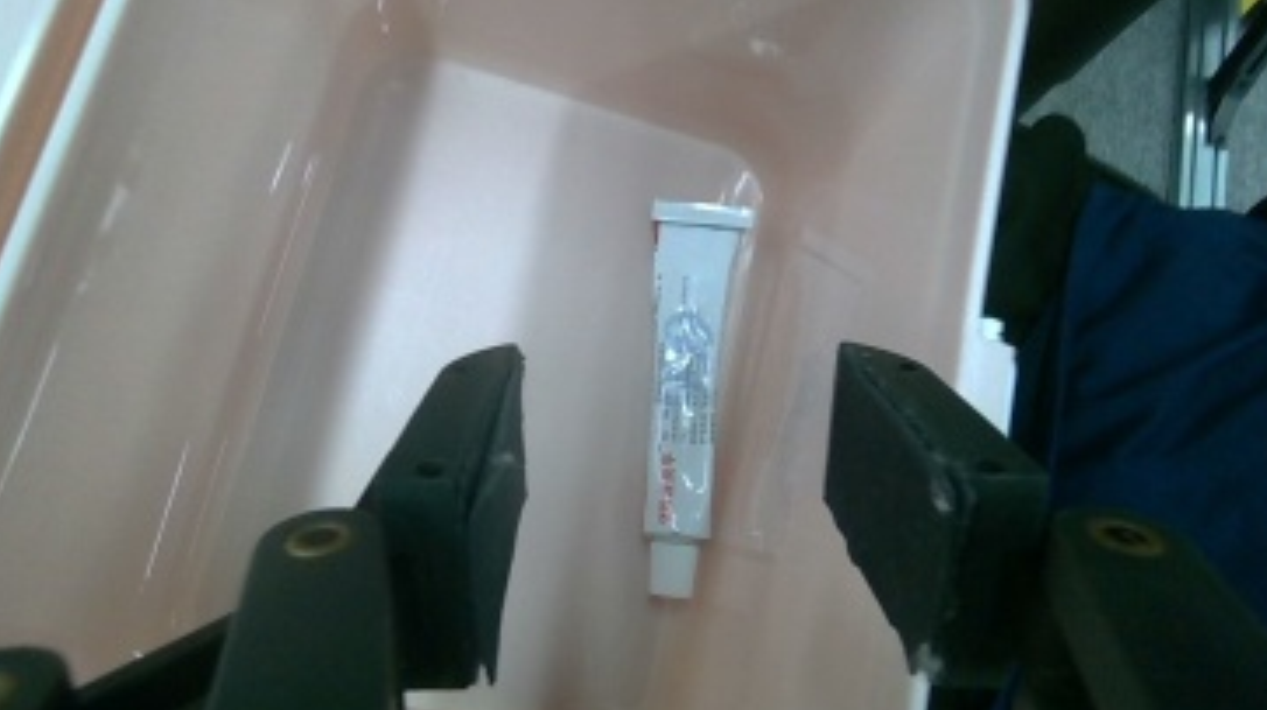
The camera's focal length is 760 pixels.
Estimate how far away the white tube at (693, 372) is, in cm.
24.6
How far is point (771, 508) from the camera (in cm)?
22.6
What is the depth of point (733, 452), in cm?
24.4
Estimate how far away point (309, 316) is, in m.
0.237
